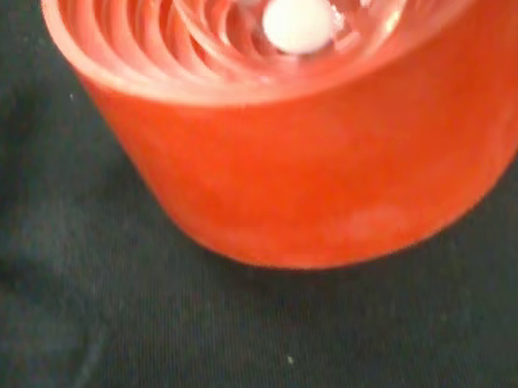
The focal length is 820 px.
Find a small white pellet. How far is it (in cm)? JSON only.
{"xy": [300, 22], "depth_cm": 15.0}
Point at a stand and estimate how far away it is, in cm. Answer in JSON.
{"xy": [323, 152], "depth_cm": 14.1}
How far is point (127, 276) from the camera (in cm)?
17.7
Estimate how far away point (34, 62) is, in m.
0.230
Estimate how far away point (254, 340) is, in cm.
16.1
